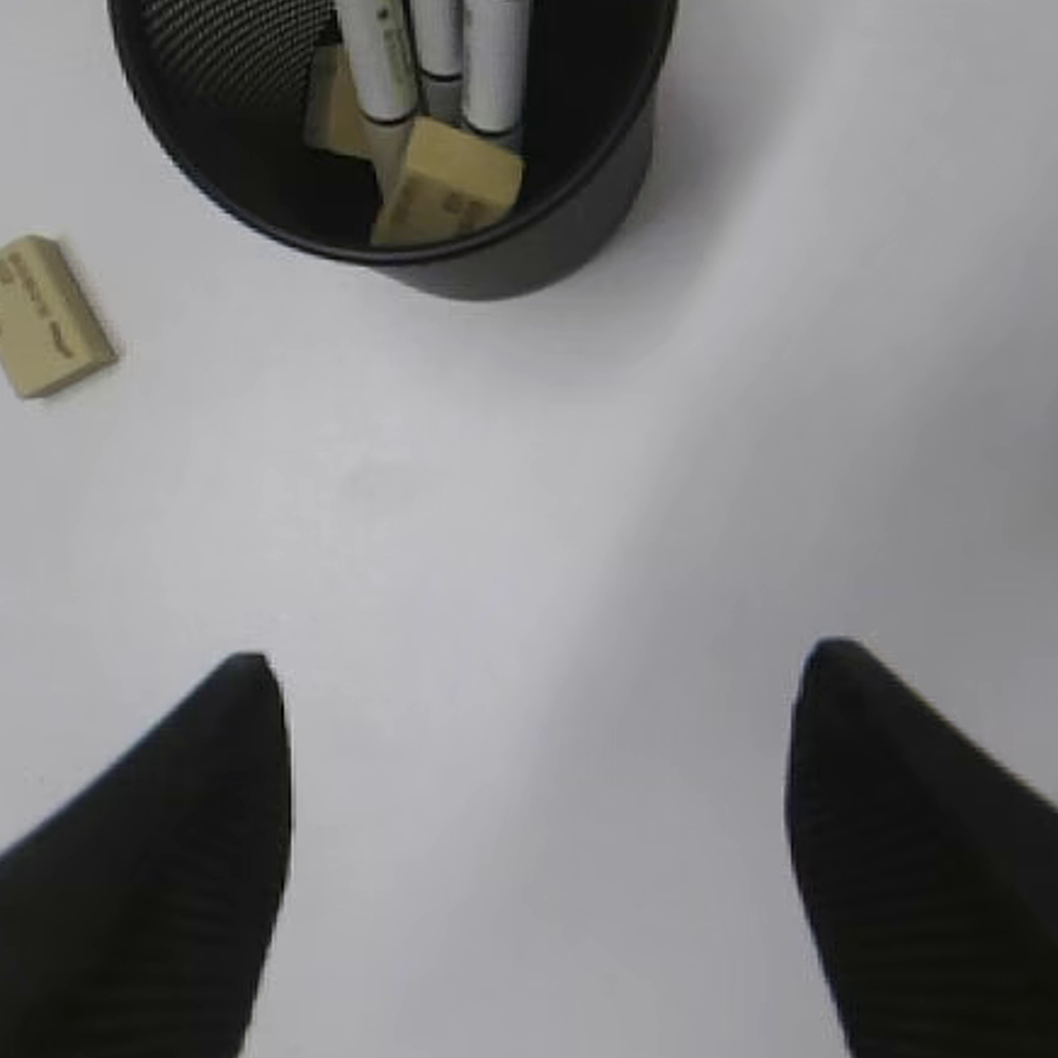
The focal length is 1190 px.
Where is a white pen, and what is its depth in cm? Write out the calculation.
Pixel: (491, 1)
Endpoints: (464, 52), (527, 52)
Apparent size = 527 − 464 = 63 px
True size ≈ 1.0 cm
Depth = focal length × true size ÷ apparent size = 1190 × 1.0 ÷ 63 = 18.9 cm
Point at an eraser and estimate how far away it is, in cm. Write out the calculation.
Pixel: (23, 292)
Endpoints: (0, 251), (70, 382)
Apparent size = √((70 − 0)² + (382 − 251)²) = 149 px
True size ≈ 3.2 cm
Depth = focal length × true size ÷ apparent size = 1190 × 3.2 ÷ 149 = 25.6 cm
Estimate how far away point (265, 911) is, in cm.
11.2
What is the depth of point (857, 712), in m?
0.101
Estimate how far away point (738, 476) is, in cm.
26.4
